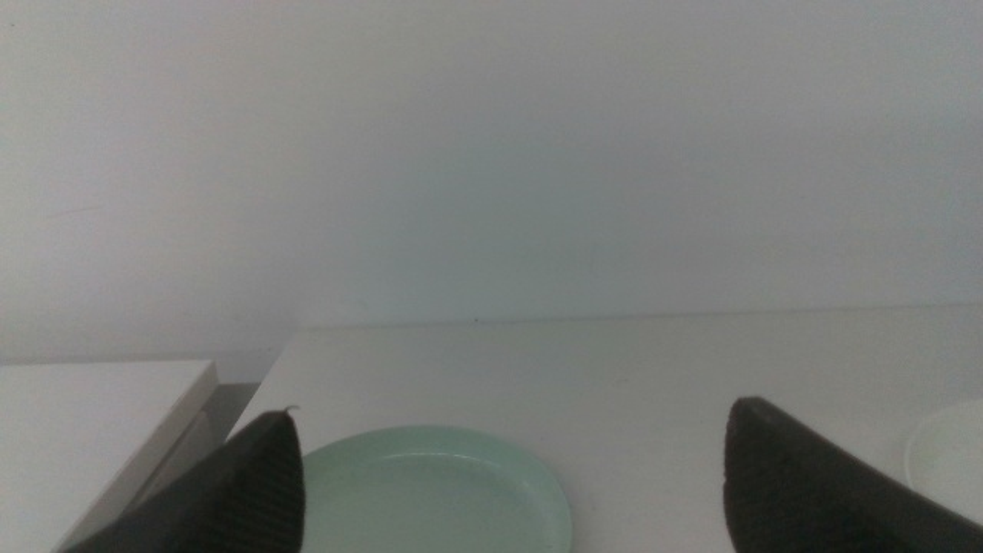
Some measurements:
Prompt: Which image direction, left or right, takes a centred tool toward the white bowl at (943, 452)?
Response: right

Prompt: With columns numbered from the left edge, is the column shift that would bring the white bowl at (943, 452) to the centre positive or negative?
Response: negative

